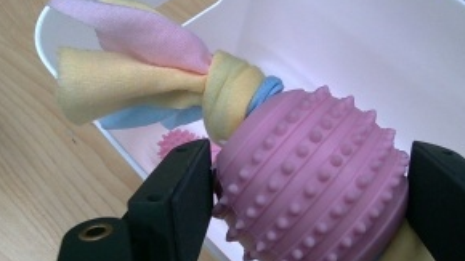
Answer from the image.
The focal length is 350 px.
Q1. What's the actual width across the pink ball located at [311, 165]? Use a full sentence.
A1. Side to side, the width of the pink ball located at [311, 165] is about 4.9 centimeters.

